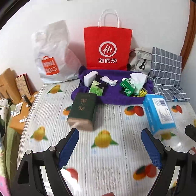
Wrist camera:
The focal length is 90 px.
- the dark green tissue pack near [82, 111] camera depth: 0.27 m
- the dark green tissue pack near [82, 111] actual length: 0.13 m
- farther item, the purple towel near [111, 96] vs the beige pouch near [140, 60]: The beige pouch
- lens-to-blue tissue pack near [159, 113] distance: 0.29 m
